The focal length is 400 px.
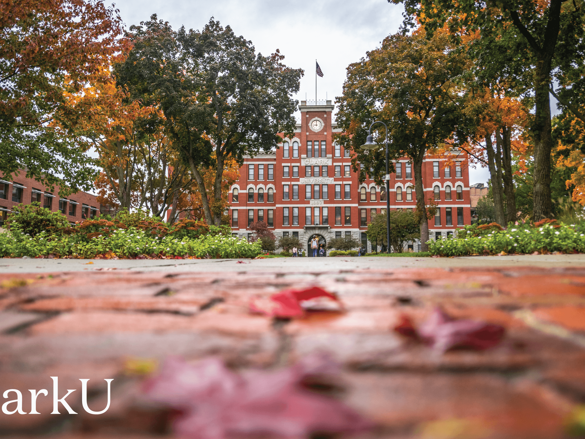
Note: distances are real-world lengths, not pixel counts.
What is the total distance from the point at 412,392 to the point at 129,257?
8.06 m

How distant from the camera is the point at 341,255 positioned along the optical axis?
37.9m

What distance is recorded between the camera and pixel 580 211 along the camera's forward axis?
29.9 ft

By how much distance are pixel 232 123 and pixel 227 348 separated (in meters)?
19.2

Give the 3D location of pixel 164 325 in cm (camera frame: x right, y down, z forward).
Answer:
(-33, 27, 104)

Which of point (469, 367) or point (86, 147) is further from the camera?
point (86, 147)

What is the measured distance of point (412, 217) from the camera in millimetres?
35803

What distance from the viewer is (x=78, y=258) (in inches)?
296

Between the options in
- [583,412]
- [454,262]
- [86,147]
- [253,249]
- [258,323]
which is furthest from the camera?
[86,147]

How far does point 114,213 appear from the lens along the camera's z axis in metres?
35.5

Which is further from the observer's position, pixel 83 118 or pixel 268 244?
pixel 268 244

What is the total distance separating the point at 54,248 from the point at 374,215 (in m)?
38.0

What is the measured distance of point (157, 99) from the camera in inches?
716

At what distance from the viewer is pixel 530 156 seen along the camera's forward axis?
2169 cm

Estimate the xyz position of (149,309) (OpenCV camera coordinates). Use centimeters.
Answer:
(-44, 27, 125)

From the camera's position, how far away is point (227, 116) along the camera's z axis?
19.6 metres

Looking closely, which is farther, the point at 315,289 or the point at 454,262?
the point at 454,262

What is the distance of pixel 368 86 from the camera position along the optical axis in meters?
19.4

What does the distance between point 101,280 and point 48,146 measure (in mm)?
13044

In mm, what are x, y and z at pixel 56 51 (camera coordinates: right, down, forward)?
(-5590, -3993, 9596)

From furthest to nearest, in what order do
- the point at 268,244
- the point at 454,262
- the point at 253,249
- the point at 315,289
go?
the point at 268,244 → the point at 253,249 → the point at 454,262 → the point at 315,289

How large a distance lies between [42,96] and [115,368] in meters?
13.4

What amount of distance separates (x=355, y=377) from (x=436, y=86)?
66.4 ft
